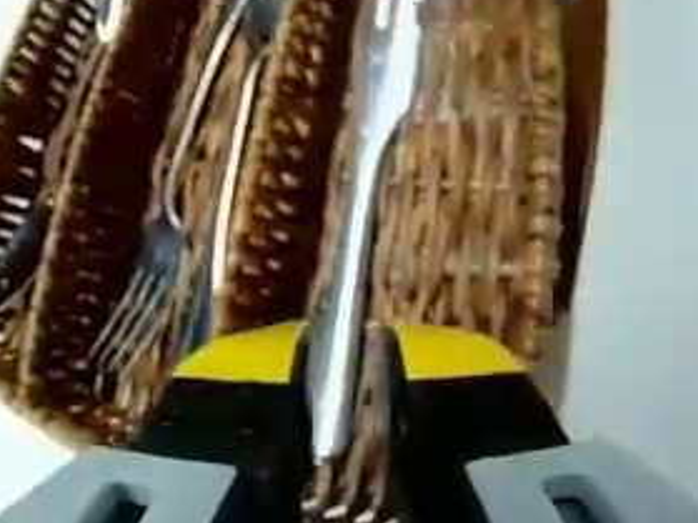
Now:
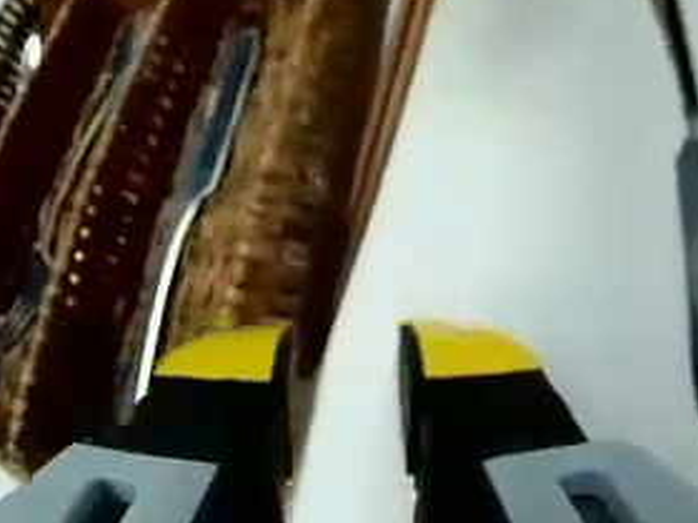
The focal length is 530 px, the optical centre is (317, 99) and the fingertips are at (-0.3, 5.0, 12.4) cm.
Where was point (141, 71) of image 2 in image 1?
out of view
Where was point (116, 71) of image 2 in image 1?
out of view
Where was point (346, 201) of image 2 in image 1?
[575, 115]
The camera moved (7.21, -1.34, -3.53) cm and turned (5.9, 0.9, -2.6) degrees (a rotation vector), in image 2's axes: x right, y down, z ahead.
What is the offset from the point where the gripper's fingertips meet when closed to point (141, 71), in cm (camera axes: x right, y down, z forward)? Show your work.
In image 1: out of view, so can't triangulate
Estimated depth ≈ 22.5 cm
Right of the camera ≈ -7.8 cm
Down from the camera ≈ -1.3 cm
From the fingertips = (right, down, depth) − fingertips = (-7.8, -1.3, 22.5) − (-0.3, 5.0, 12.4) = (-7.5, -6.3, 10.1) cm
Between the fingers? no
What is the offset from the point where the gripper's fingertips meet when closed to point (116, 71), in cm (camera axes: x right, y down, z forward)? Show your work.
In image 1: out of view, so can't triangulate
Estimated depth ≈ 28.8 cm
Right of the camera ≈ -11.5 cm
Down from the camera ≈ -1.6 cm
From the fingertips = (right, down, depth) − fingertips = (-11.5, -1.6, 28.8) − (-0.3, 5.0, 12.4) = (-11.2, -6.6, 16.4) cm
Between the fingers? no
